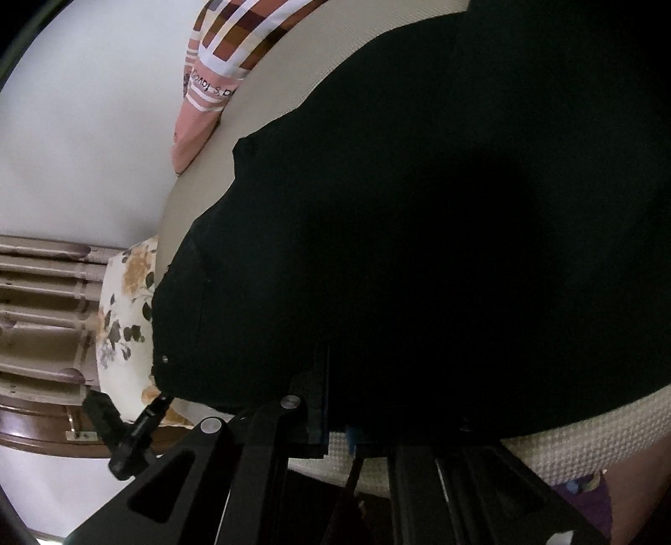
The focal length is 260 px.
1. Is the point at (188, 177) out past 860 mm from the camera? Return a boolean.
False
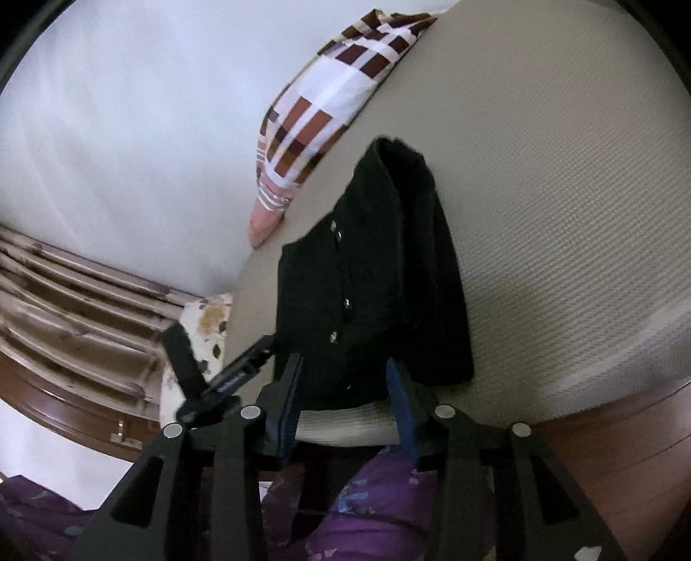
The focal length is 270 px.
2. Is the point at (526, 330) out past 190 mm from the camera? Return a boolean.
False
